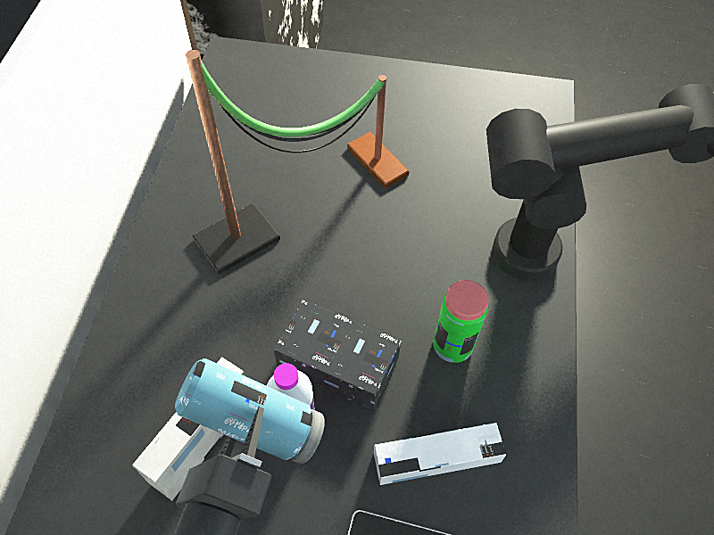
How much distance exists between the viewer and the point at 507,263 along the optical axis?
1.101m

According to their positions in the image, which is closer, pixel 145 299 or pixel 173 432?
pixel 173 432

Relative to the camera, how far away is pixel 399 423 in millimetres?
988

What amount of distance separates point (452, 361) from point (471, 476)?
17.0 cm

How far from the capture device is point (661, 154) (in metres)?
2.146

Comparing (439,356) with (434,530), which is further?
(439,356)

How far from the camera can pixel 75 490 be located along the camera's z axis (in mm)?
932

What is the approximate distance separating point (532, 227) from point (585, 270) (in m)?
0.958

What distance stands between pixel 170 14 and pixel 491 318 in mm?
855

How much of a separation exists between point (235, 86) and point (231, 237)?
37.1 centimetres

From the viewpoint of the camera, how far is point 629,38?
2.433 m

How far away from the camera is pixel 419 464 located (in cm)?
91.9

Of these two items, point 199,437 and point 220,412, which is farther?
point 199,437

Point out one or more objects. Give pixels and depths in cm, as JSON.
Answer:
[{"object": "jar", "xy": [237, 408], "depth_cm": 70.5}]

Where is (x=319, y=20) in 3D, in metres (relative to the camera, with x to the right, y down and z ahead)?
(-0.129, -0.857, 2.372)

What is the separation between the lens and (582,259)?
6.342ft

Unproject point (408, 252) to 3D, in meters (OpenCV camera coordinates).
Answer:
(0.086, -0.025, 1.145)

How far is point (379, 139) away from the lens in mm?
1188
